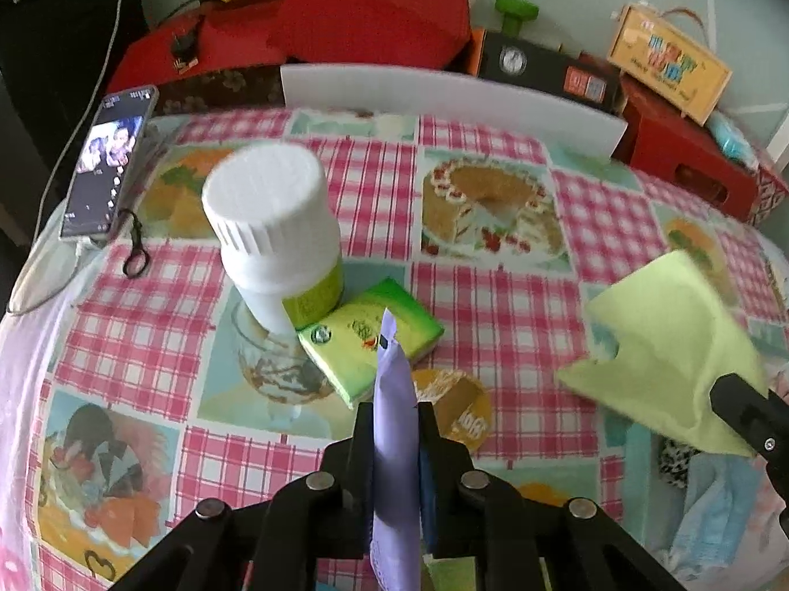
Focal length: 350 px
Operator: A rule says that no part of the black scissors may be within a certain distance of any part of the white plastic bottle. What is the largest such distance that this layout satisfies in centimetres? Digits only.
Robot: 11.4
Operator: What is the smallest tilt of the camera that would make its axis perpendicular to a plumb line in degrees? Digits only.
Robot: 61
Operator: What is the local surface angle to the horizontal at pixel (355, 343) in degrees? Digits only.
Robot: 4
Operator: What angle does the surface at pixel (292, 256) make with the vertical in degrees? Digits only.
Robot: 3
